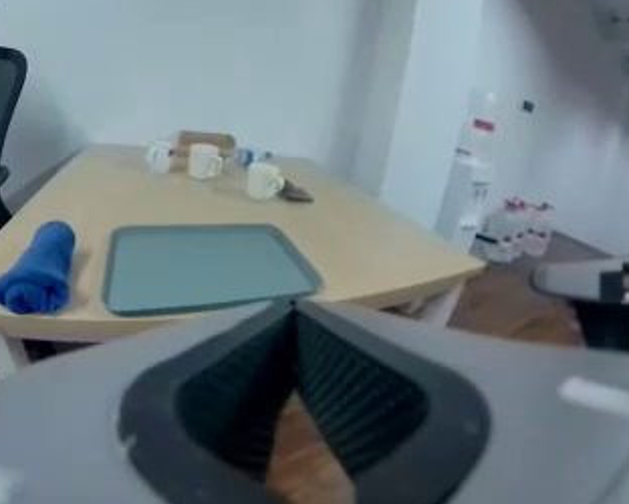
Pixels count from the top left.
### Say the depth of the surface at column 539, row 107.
approximately 2.107 metres

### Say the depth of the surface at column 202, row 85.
approximately 0.996 metres

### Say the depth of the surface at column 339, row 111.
approximately 1.324 metres

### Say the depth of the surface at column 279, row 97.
approximately 1.159 metres

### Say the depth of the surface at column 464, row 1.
approximately 1.075 metres

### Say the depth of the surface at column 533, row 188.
approximately 2.550 metres

